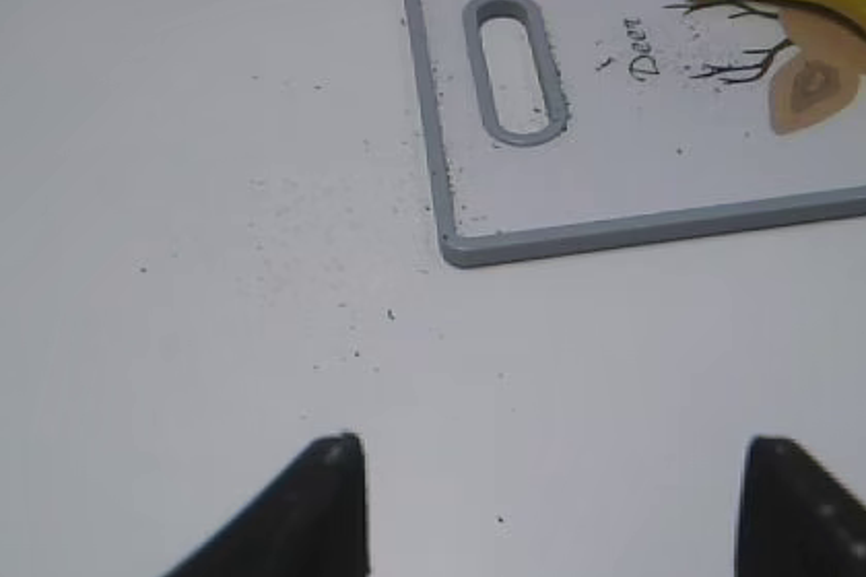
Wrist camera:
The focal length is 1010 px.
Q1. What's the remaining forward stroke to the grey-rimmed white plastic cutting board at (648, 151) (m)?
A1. 0.343 m

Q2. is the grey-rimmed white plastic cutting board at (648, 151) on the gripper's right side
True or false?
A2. true

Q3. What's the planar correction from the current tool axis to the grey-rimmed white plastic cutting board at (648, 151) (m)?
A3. right 0.047 m / down 0.048 m

